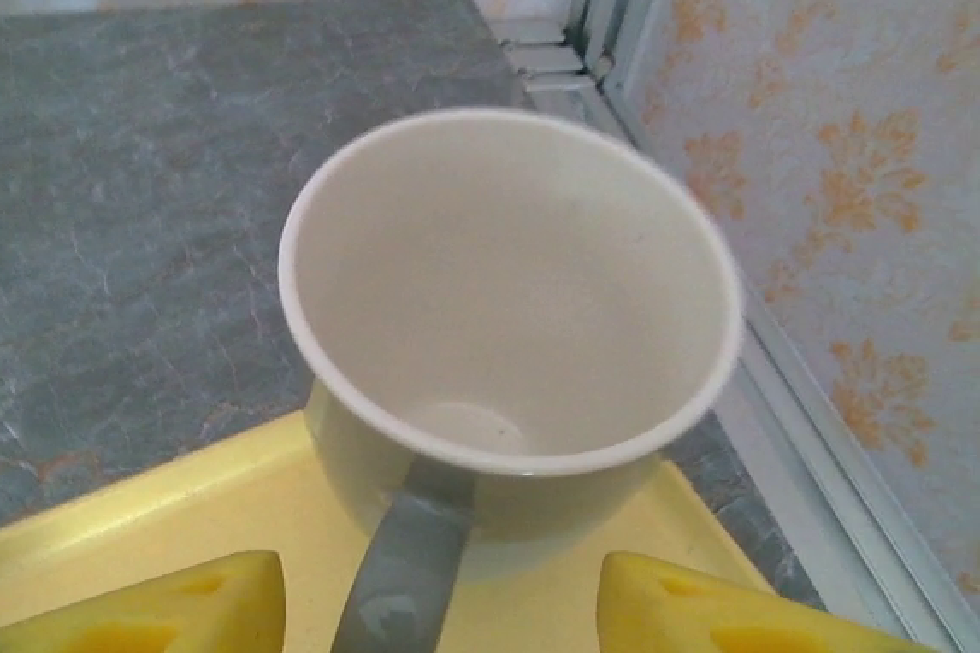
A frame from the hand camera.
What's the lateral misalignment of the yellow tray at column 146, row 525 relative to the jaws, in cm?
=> 8.2 cm left
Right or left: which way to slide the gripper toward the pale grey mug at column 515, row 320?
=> right
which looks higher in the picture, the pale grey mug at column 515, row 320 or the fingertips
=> the pale grey mug at column 515, row 320
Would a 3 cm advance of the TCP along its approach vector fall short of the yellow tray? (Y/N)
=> Y
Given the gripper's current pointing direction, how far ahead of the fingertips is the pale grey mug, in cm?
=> about 8.5 cm
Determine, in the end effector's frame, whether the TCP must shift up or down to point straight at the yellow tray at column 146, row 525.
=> down
